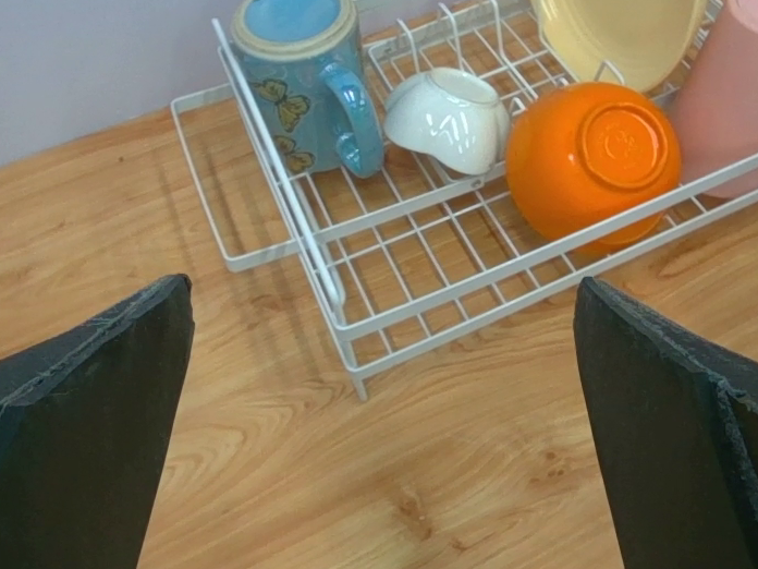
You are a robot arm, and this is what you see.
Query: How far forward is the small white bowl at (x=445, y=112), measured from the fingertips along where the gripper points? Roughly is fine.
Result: 27cm
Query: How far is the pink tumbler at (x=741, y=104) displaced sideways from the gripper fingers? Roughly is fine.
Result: right 22cm
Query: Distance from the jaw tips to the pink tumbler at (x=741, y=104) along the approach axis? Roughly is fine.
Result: 25cm
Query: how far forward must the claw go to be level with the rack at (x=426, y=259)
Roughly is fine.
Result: 23cm
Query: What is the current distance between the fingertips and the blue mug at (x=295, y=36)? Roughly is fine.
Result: 34cm
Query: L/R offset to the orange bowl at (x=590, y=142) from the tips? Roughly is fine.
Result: right 12cm
